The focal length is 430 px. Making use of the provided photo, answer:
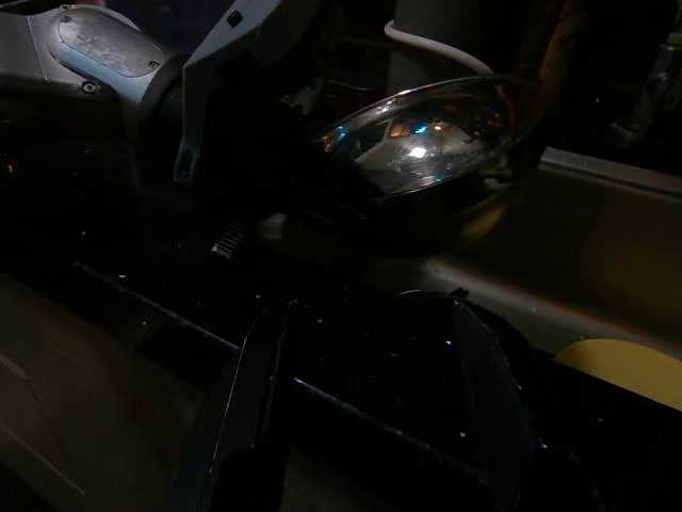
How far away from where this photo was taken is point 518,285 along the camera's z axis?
1.780 ft

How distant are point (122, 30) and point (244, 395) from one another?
0.213 metres

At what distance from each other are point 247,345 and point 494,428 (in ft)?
0.163

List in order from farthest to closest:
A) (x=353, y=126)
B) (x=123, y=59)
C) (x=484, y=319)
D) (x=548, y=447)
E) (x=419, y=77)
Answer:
1. (x=419, y=77)
2. (x=353, y=126)
3. (x=123, y=59)
4. (x=484, y=319)
5. (x=548, y=447)

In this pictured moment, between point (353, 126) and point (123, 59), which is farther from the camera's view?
point (353, 126)

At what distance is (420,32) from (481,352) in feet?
1.592

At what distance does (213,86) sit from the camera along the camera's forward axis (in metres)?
0.167

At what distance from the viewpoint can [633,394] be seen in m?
0.156

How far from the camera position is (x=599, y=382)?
157 millimetres

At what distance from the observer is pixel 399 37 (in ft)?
1.649

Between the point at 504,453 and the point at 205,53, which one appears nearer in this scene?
the point at 504,453

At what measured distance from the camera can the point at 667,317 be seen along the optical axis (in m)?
0.473

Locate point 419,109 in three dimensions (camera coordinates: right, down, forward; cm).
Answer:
(6.4, -11.3, 35.8)

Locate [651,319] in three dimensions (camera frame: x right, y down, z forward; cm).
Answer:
(34.8, 8.5, 48.2)

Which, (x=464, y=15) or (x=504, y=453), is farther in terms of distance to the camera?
(x=464, y=15)

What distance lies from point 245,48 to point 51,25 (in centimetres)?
12.4

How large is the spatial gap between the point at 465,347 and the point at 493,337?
14 millimetres

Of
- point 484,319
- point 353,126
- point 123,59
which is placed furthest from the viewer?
point 353,126

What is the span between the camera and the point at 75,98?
0.206m

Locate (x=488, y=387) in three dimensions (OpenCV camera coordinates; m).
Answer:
(0.029, 0.029, 0.086)

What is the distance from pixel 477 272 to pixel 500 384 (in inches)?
19.72

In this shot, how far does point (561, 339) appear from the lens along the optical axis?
49.6 cm

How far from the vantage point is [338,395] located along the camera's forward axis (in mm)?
148
